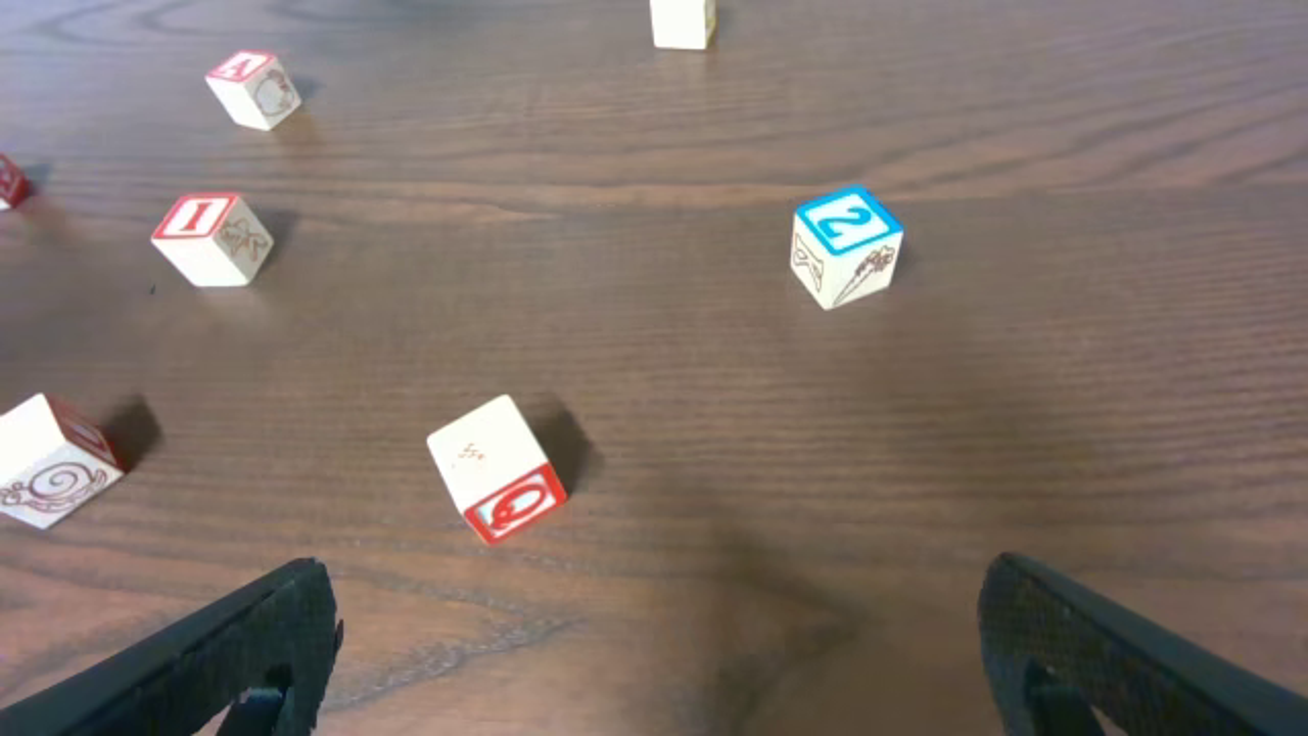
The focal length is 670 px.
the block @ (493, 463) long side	4.1 cm.
